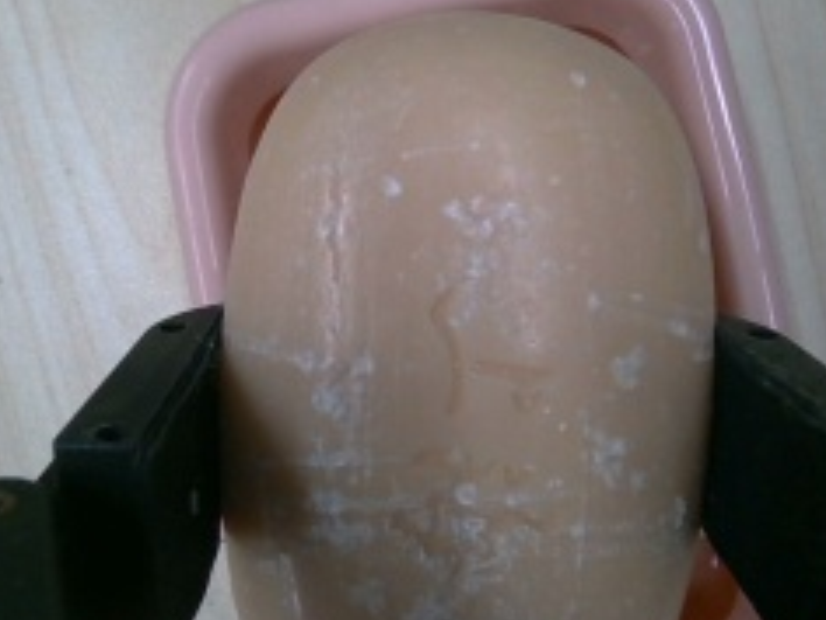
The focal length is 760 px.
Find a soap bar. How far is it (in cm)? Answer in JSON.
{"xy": [470, 306], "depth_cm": 7.0}
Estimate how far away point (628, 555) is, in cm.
7.3
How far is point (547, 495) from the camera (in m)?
0.070
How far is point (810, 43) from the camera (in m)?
0.141
